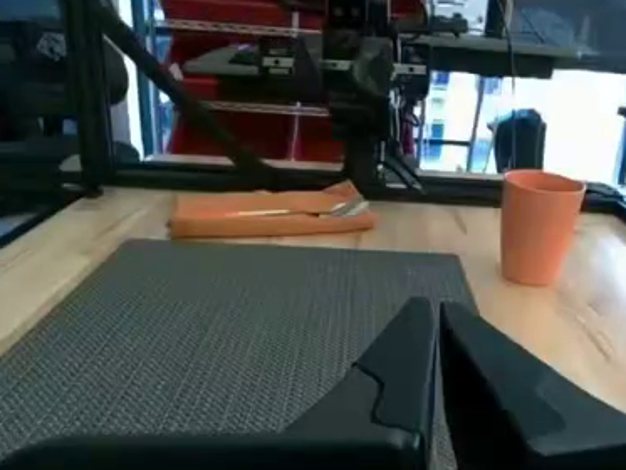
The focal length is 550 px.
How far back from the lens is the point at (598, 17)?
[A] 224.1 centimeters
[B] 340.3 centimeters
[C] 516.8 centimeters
[A]
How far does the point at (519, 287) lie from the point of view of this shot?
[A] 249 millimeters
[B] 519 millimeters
[B]
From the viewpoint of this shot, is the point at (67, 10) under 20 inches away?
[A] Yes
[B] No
[B]
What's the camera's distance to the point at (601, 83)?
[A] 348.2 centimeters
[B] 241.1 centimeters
[B]
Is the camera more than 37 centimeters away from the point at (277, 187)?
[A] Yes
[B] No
[A]
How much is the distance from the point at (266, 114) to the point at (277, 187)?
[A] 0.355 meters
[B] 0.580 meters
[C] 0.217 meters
[C]
